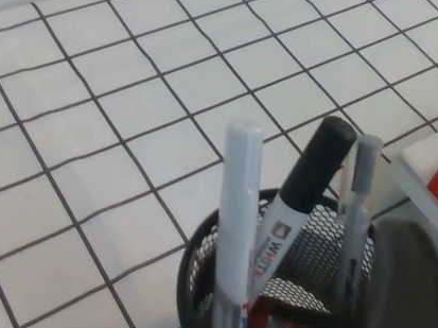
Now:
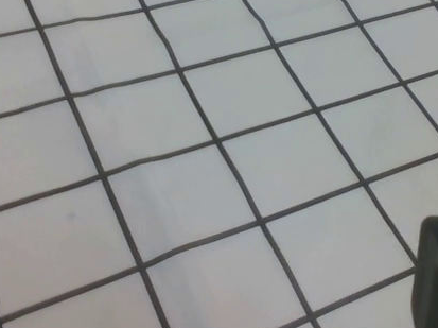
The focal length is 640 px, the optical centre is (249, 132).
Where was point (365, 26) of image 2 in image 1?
[224, 55]
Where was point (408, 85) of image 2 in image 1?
[255, 93]
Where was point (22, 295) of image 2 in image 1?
[1, 247]
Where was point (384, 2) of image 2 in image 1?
[238, 37]
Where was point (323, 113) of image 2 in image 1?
[195, 117]
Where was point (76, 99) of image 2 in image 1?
[25, 123]
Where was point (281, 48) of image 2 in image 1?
[165, 76]
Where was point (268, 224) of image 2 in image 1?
[159, 191]
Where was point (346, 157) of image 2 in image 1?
[210, 144]
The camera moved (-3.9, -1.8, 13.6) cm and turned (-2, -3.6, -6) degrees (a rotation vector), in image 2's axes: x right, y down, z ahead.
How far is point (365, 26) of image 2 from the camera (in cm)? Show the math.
Match in image 1: (224, 55)
Lens distortion: small
With the camera's turn undone = (224, 55) rotated by (2, 3.6, 6) degrees = (274, 32)
Shift in x = 274 - 365 = -91 px
Pixels from centre = 274 - 249 = 25 px
Depth = (focal length * move right - pixels from centre * move ahead) / shift = (640 * (-3.9) - 25 * 13.6) / (-91) = (-2496 - 340) / (-91) = -2836 / (-91) = 31.2 cm
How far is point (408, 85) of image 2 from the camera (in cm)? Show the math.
Match in image 1: (255, 93)
Lens distortion: small
With the camera's turn undone = (255, 93) rotated by (2, 3.6, 6) degrees = (301, 73)
Shift in x = 301 - 408 = -107 px
Pixels from centre = 301 - 249 = 52 px
Depth = (focal length * move right - pixels from centre * move ahead) / shift = (640 * (-3.9) - 52 * 13.6) / (-107) = (-2496 - 707.2) / (-107) = -3203.2 / (-107) = 29.9 cm
